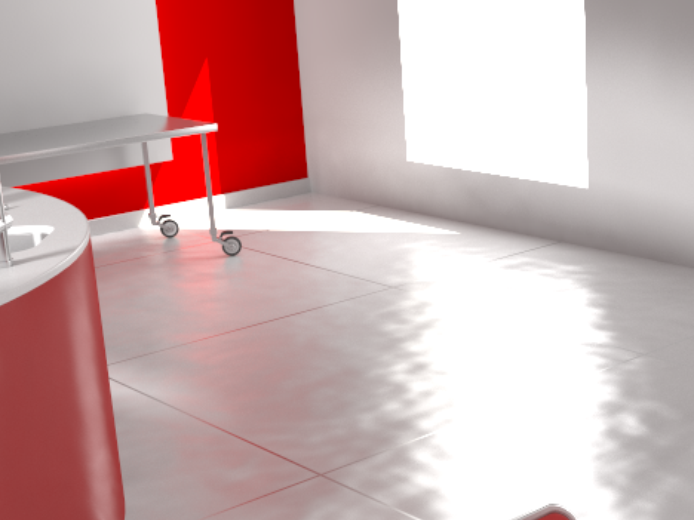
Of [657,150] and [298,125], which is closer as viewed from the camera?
[657,150]

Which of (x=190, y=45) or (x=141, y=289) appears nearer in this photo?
(x=141, y=289)

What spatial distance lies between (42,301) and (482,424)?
177cm

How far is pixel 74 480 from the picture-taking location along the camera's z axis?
314cm

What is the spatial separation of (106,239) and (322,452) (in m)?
3.56

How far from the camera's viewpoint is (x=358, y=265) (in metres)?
6.46

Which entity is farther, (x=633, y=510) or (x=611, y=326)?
(x=611, y=326)

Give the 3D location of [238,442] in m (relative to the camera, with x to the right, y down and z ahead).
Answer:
(-0.35, 0.59, 4.32)

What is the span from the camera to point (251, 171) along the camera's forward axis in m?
8.11

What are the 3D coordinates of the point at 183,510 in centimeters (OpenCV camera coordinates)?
(-47, 72, 383)

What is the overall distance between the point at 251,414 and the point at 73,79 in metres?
3.06

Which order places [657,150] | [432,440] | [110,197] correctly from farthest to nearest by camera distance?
[110,197] → [657,150] → [432,440]

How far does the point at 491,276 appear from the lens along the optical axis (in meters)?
6.10

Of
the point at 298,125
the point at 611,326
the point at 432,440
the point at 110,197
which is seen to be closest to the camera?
the point at 432,440

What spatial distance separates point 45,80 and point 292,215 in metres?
1.60

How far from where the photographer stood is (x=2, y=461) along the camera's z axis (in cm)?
287

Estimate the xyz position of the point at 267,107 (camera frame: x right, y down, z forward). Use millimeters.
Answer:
(-475, -925, 8114)

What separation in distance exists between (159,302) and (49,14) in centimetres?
179

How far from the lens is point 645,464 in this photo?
3.87 meters

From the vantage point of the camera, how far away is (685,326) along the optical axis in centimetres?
515

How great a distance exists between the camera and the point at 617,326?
5.21 m

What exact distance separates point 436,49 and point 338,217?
1108 millimetres

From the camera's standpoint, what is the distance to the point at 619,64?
6.12 meters
